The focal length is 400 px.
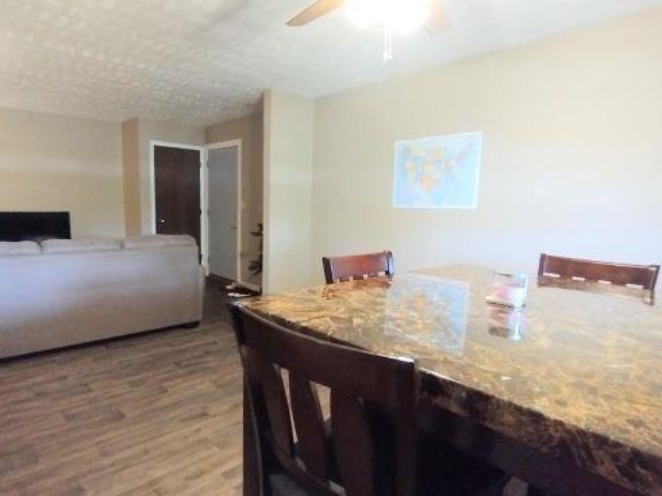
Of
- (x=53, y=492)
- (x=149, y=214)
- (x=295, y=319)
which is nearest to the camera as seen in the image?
(x=295, y=319)

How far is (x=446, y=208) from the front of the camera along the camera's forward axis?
3.45 metres

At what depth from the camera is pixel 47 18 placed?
8.12 feet

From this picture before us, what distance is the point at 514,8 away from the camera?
2485mm

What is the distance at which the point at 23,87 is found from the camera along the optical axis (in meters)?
3.93

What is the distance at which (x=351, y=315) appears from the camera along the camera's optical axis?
111 cm

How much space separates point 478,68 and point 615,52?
2.76 ft

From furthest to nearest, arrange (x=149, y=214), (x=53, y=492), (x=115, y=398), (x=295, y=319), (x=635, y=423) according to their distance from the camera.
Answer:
1. (x=149, y=214)
2. (x=115, y=398)
3. (x=53, y=492)
4. (x=295, y=319)
5. (x=635, y=423)

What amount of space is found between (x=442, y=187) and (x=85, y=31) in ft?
9.46

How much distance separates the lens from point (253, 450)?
1188 millimetres

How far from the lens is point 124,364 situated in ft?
9.05

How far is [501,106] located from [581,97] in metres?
0.50

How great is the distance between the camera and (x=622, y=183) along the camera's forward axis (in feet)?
8.68

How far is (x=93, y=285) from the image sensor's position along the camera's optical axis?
2919mm

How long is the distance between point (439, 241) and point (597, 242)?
3.59 feet

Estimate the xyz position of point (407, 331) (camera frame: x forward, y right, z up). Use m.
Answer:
(0.99, 0.18, -0.20)

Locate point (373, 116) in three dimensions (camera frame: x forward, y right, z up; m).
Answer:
(3.92, 0.39, 1.24)

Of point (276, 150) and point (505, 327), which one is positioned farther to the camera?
point (276, 150)

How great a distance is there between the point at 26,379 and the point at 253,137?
3760 millimetres

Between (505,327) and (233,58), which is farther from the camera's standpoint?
(233,58)

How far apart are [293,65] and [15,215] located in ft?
13.3

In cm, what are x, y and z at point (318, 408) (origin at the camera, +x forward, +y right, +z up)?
(77, -3, -31)

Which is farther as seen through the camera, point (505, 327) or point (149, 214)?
point (149, 214)
